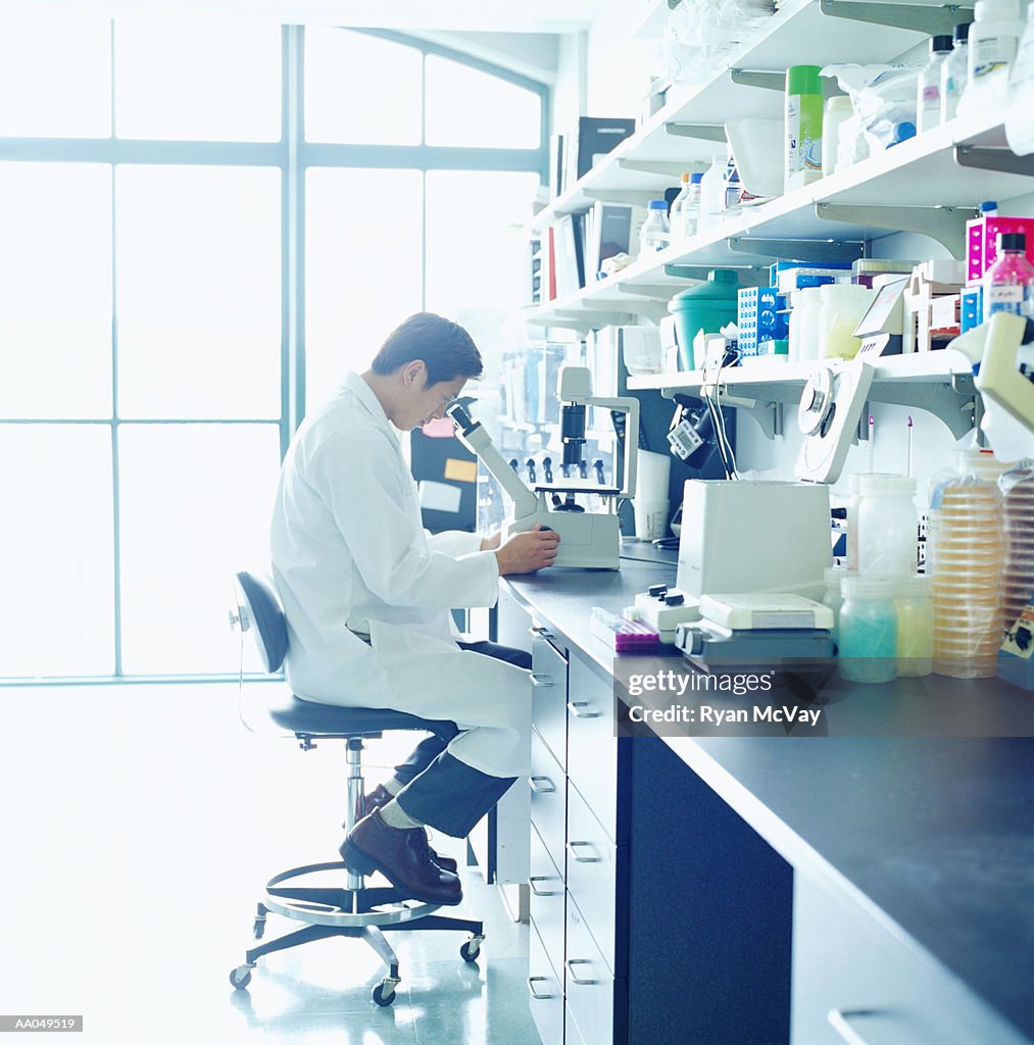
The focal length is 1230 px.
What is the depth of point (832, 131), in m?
2.00
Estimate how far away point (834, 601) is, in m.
1.76
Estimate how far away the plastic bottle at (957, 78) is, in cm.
154.6
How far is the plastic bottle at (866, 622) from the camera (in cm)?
162.8
